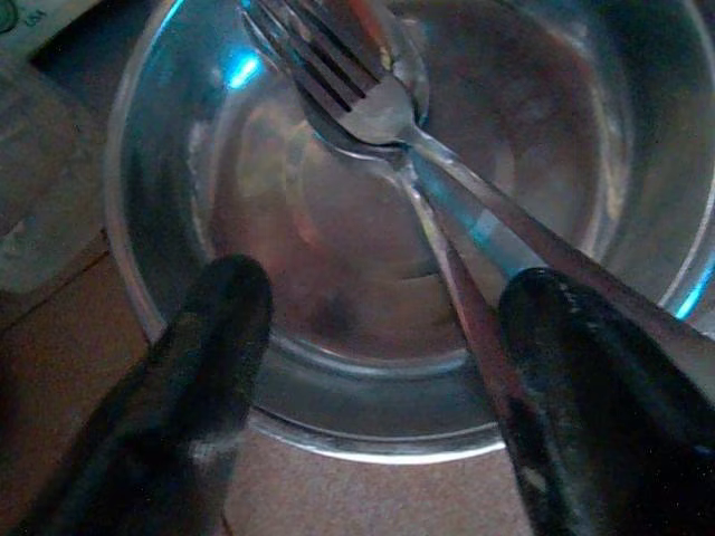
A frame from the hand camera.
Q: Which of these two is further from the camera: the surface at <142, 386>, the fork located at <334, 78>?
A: fork located at <334, 78>
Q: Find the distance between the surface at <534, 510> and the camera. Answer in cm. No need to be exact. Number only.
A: 8
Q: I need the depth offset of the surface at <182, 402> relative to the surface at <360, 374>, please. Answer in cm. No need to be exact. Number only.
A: -8
